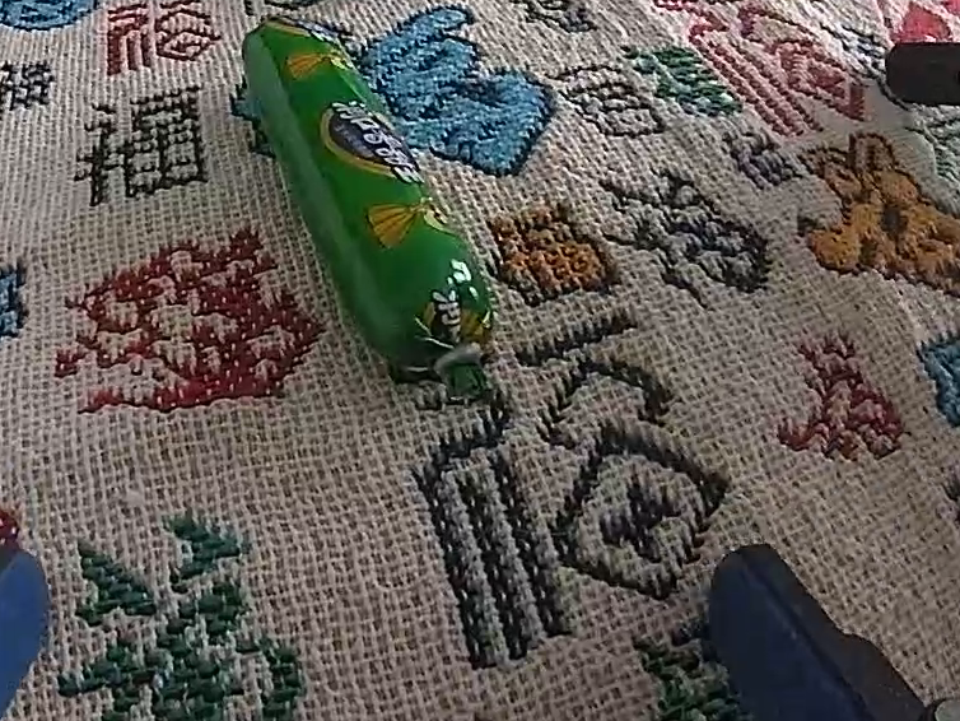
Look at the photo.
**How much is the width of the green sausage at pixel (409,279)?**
22 mm

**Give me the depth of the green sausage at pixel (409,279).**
127 mm

